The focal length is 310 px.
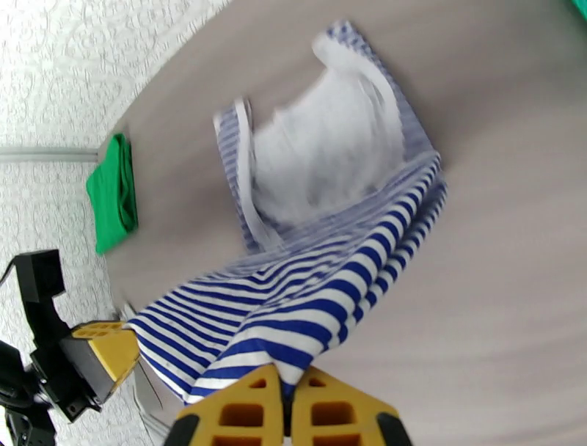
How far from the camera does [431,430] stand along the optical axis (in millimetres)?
209

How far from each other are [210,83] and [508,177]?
1.163ft

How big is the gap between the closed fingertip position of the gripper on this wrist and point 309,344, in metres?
0.024

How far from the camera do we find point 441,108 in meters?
0.200

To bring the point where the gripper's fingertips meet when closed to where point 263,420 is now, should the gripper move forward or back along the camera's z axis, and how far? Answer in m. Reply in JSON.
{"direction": "back", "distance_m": 0.025}

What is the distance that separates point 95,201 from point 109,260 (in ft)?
0.473

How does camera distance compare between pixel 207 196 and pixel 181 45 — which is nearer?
pixel 207 196

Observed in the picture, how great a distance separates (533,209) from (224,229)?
0.314 metres

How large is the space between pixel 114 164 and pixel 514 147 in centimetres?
60.5

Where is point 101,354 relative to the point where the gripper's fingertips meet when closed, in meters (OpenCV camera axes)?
(-0.136, 0.041, 0.080)

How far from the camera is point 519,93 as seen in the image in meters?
0.159

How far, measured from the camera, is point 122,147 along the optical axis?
1.664ft

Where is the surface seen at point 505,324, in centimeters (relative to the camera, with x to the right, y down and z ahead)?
(15.8, 7.3, 17.7)

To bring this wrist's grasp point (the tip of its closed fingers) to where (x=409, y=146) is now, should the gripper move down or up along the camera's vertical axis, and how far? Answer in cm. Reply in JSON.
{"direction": "up", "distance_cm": 11.0}

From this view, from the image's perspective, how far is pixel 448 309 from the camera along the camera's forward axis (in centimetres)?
20.7

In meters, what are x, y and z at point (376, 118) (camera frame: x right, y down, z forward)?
(0.068, -0.087, 0.234)

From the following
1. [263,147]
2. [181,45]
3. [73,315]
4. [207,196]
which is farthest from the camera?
[73,315]

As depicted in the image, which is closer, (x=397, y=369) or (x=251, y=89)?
(x=397, y=369)

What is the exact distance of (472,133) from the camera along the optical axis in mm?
188

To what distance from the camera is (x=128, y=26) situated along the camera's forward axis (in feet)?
1.128

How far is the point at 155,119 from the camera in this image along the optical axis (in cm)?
45.9

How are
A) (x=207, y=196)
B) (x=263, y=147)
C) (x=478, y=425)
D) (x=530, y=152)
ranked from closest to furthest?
(x=530, y=152) < (x=478, y=425) < (x=263, y=147) < (x=207, y=196)

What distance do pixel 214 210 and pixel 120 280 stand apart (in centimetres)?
39.1

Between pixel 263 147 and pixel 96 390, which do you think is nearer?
pixel 96 390

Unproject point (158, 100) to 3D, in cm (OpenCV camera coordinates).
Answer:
(-22.7, -21.3, 45.3)

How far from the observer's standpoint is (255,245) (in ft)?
1.044

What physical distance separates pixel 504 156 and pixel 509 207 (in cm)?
3.6
